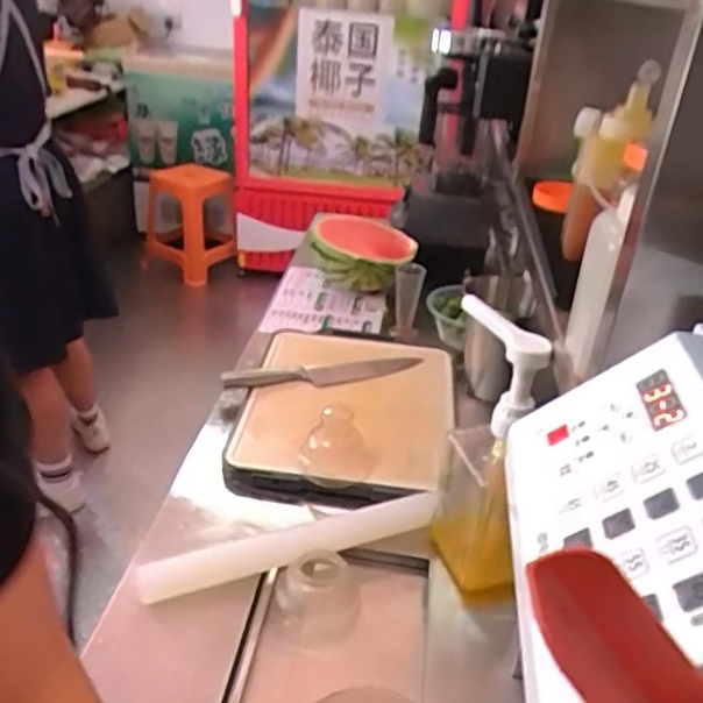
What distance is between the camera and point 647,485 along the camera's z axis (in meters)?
0.35

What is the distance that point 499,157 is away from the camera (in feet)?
4.28

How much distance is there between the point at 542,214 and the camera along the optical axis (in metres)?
0.94

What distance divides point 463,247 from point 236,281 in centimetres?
165.8

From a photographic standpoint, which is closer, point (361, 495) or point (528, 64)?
point (361, 495)

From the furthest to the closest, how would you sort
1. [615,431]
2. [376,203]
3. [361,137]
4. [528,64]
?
[361,137] → [376,203] → [528,64] → [615,431]

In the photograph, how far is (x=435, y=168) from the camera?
1.48 m

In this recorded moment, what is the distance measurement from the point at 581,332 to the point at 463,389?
0.51m

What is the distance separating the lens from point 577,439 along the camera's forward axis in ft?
1.36

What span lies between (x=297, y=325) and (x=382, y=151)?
5.762 ft

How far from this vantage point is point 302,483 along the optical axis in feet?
2.81

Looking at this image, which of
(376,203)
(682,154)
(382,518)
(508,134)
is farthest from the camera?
(376,203)

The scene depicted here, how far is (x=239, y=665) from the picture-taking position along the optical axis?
26.13 inches

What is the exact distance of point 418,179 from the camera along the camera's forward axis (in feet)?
4.85

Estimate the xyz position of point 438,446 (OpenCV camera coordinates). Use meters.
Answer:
(0.117, 0.129, 0.945)

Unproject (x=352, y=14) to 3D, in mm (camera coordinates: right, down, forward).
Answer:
(2, -1303, 2699)

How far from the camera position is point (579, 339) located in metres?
0.61

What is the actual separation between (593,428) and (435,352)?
72.0 centimetres

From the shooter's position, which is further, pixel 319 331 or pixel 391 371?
pixel 319 331

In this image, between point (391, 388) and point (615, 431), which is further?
point (391, 388)

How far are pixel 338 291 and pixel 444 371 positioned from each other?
35.5 cm

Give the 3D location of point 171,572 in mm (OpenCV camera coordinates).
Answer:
(-187, 230, 727)

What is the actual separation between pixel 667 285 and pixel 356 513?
46.9cm
